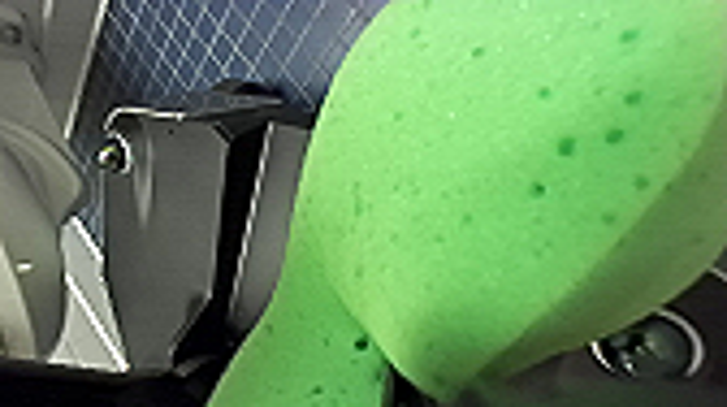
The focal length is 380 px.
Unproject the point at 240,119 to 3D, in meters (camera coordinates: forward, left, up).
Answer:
(0.407, 0.122, 0.095)

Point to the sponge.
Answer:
(499, 184)

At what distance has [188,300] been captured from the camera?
444 mm

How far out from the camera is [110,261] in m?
0.526

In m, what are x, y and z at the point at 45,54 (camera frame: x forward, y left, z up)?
(0.876, 0.720, 0.358)

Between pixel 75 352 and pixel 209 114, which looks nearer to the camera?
pixel 209 114

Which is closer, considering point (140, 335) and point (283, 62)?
point (140, 335)

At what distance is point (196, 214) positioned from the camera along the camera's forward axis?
421 millimetres

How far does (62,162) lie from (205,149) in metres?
0.538

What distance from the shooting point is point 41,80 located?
36.15 inches

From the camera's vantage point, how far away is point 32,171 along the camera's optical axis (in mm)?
696

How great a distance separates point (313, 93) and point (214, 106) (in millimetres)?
227

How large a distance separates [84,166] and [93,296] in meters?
0.387

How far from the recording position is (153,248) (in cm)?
47.1

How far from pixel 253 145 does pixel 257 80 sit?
33.5 cm

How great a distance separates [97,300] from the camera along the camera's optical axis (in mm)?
1108

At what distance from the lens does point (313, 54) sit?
61.3 cm
